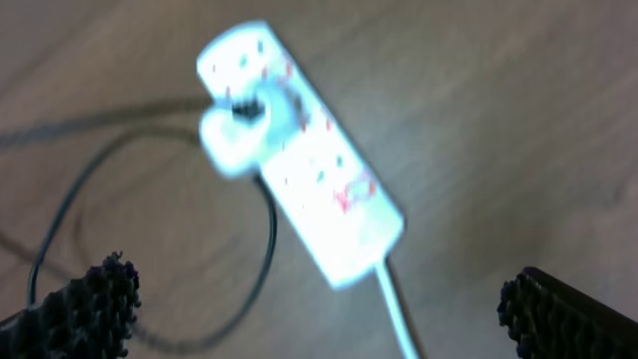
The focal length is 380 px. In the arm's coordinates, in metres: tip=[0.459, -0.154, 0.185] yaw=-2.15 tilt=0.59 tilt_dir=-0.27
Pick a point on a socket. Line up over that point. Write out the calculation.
Socket: at (310, 190)
Spot straight below the gripper: (382, 228)
Offset right in the picture ~ -0.052 m
Offset up in the picture ~ 0.026 m
Picture right, in the arm's axes = (cos(yaw), sin(yaw)) = (cos(-2.15), sin(-2.15)) = (-0.547, -0.837)
Picture up, in the arm's axes = (-sin(yaw), cos(yaw)) = (0.837, -0.547)
Move = offset right * picture right + offset up * picture up = -0.052 * (-0.547, -0.837) + 0.026 * (0.837, -0.547) = (0.050, 0.029) m
Goal = tip + move = (0.459, -0.154) + (0.050, 0.029) = (0.509, -0.125) m
Distance to move = sqrt(0.050**2 + 0.029**2) = 0.058 m
Lined up to begin with (within 0.02 m)? 0.058 >= 0.02, so no
